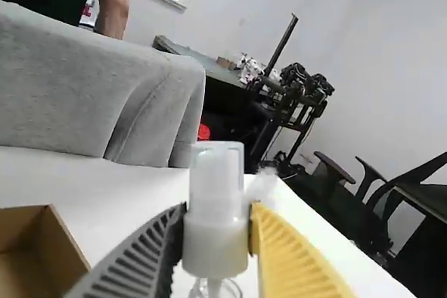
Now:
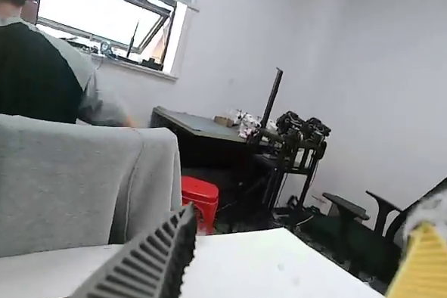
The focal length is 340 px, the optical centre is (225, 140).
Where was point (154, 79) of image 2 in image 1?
[161, 4]
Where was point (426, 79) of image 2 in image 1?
[441, 55]
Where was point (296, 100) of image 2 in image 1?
[304, 55]
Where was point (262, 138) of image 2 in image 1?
[263, 87]
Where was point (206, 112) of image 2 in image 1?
[210, 51]
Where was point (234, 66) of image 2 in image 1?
[247, 6]
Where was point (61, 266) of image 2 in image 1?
[47, 171]
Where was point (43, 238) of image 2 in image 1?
[30, 139]
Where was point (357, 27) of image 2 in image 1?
out of view
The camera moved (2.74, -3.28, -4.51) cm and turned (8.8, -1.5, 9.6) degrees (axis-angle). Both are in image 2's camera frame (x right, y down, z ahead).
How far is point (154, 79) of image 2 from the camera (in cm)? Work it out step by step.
Match in image 1: (161, 4)
Lens distortion: small
Corrected for the turn = (161, 4) rotated by (-8.8, 1.5, -9.6) degrees = (156, 73)
Shift in y = 73 - 79 = -6 px, too small to triangulate
Estimated depth ≈ 266.5 cm
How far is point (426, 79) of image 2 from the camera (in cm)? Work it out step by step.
Match in image 1: (441, 55)
Lens distortion: small
Corrected for the turn = (441, 55) rotated by (-8.8, 1.5, -9.6) degrees = (433, 73)
Shift in x = 433 - 426 = 7 px, too small to triangulate
Estimated depth ≈ 237.4 cm
